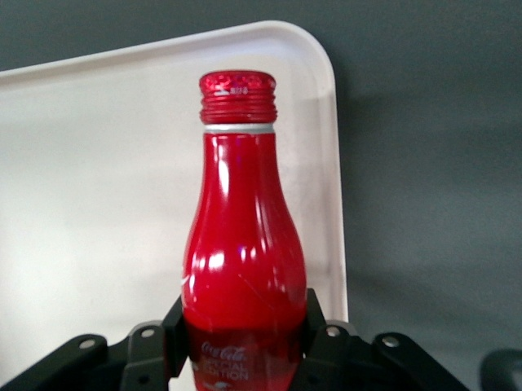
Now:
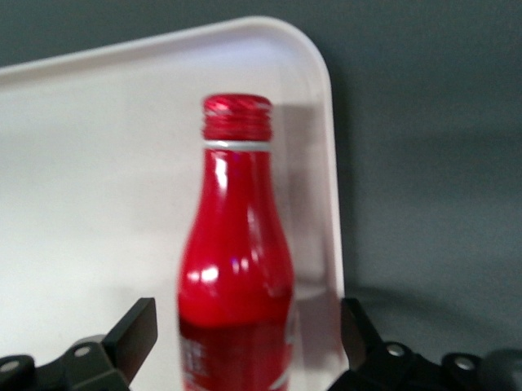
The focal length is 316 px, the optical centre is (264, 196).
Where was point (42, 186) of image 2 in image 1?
[69, 169]
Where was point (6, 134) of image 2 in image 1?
[35, 121]
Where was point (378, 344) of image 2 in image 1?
on the gripper
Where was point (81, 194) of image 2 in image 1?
[105, 175]
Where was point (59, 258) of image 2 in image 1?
[85, 234]
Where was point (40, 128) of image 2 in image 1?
[66, 115]
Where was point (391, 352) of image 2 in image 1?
on the gripper
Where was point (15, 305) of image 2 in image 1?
[46, 276]
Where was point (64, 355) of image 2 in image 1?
on the gripper
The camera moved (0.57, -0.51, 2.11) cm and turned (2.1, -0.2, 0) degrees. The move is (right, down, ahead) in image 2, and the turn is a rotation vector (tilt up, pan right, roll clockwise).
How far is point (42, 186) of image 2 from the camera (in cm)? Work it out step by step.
Same point in image 1: (69, 169)
Lens distortion: small
Without the rotation = (69, 169) rotated by (-2.1, 0.2, 0) degrees = (71, 181)
Parallax in x = 71 - 42 = 29 px
Pixels from centre = 71 - 264 = -193 px
Depth = (focal length × move right - pixels from centre × move ahead) / parallax = (316 × 0.57 - (-193) × 2.11) / 29 = (180.12 - (-407.23)) / 29 = 587.35 / 29 = 20.3 cm
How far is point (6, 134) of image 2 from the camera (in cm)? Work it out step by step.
Same point in image 1: (35, 121)
Lens distortion: small
Without the rotation = (35, 121) rotated by (-2.1, 0.2, 0) degrees = (38, 133)
Parallax in x = 38 - 6 = 32 px
Pixels from centre = 38 - 264 = -226 px
Depth = (focal length × move right - pixels from centre × move ahead) / parallax = (316 × 0.57 - (-226) × 2.11) / 32 = (180.12 - (-476.86)) / 32 = 656.98 / 32 = 20.5 cm
